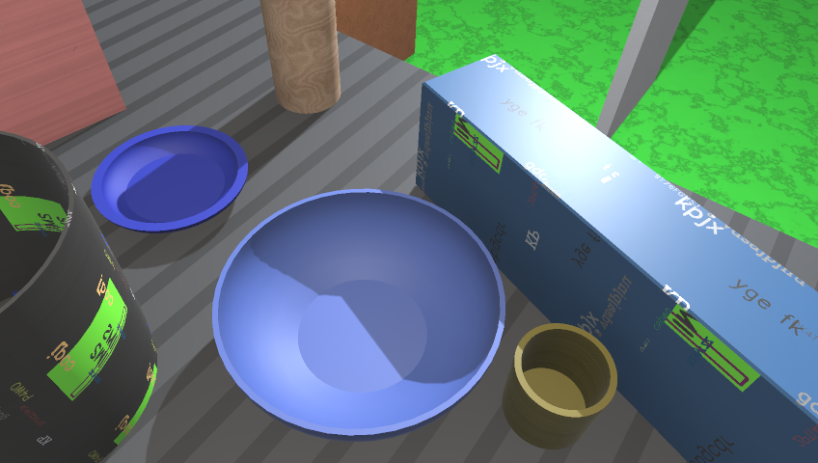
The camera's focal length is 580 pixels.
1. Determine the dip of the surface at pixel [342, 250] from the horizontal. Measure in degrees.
About 33 deg
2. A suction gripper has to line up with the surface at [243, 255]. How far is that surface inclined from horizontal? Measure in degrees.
About 82 deg
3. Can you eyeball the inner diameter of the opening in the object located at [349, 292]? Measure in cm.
About 10.1cm
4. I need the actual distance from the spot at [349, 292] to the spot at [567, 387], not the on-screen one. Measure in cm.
About 9.5cm
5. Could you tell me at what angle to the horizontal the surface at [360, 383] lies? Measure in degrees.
About 0 deg
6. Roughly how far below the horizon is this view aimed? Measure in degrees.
About 50 deg
